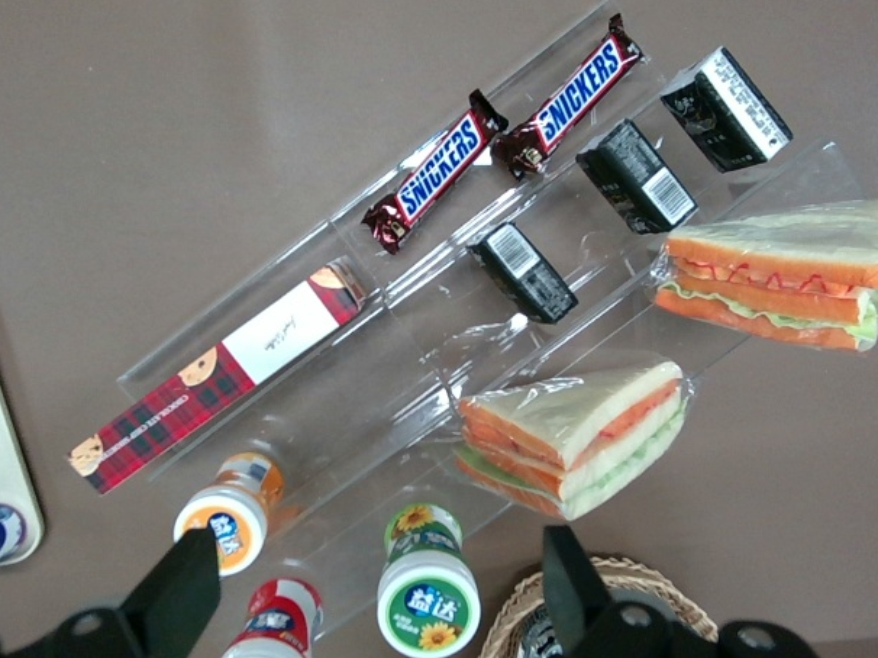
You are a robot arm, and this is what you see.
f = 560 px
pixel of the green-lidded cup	(429,602)
